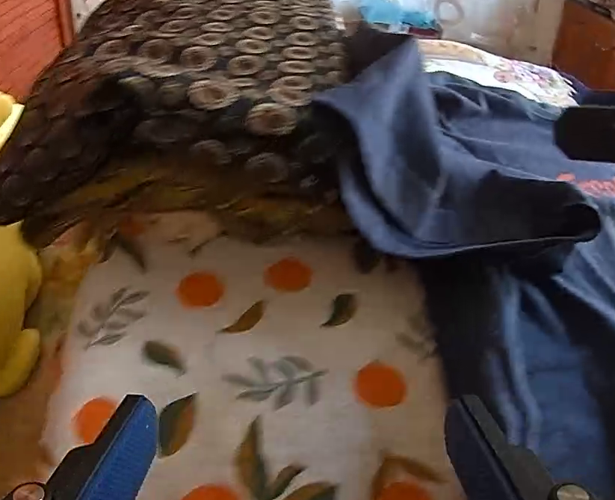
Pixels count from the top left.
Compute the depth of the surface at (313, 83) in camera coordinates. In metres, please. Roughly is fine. 0.19 metres
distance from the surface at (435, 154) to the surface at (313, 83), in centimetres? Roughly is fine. 6 centimetres
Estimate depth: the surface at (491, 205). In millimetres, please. 200 millimetres
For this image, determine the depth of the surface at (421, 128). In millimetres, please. 192 millimetres
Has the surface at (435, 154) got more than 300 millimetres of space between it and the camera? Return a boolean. false
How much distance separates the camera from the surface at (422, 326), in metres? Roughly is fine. 0.19 metres
